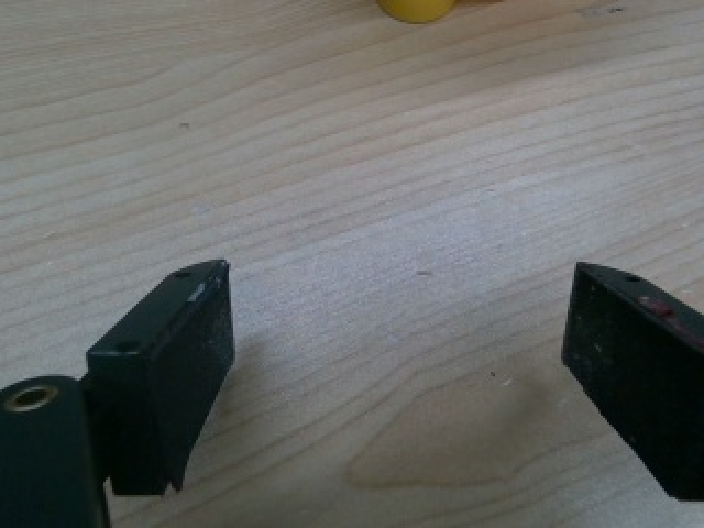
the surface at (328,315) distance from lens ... 11.4 centimetres.
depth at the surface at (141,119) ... 13.9 centimetres.
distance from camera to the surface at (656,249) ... 12.5 centimetres.
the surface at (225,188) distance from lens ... 12.9 centimetres.
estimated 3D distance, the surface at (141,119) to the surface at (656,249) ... 14.7 centimetres.
